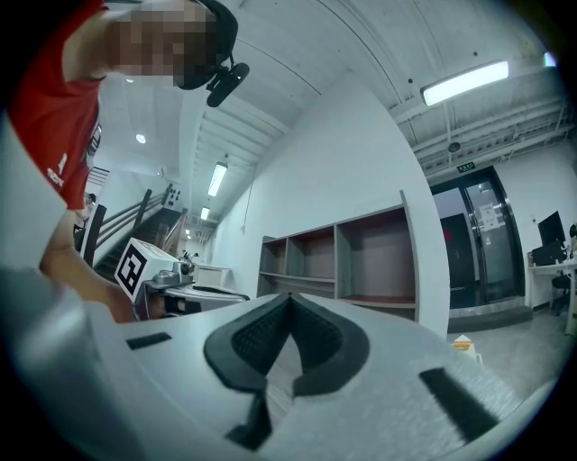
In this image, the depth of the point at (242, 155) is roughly 217 centimetres.
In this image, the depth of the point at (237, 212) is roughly 243 centimetres.
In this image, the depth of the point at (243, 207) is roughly 216 centimetres.
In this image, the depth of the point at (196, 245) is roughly 492 centimetres.
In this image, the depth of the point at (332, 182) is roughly 76 centimetres.
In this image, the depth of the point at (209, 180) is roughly 283 centimetres.
